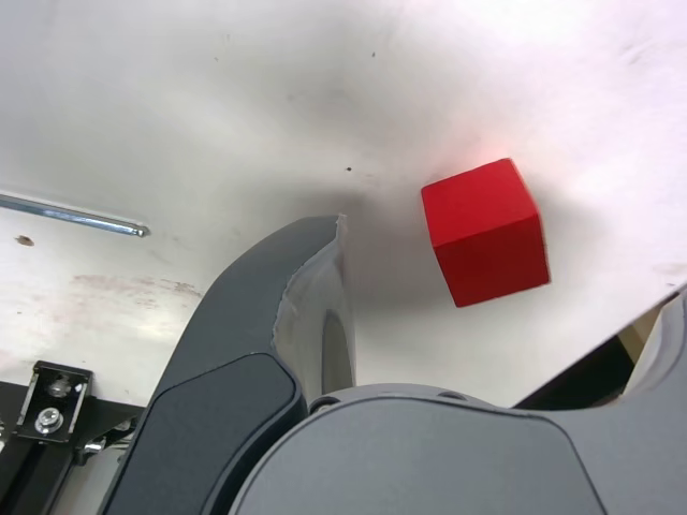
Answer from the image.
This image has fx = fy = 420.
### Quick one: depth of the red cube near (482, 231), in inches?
5.9 in

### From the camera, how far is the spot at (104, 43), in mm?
145 mm

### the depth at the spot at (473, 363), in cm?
27.4 cm

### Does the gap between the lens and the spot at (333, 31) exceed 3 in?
Yes

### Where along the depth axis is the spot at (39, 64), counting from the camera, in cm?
15.0 cm

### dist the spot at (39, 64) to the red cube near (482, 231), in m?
0.171 m

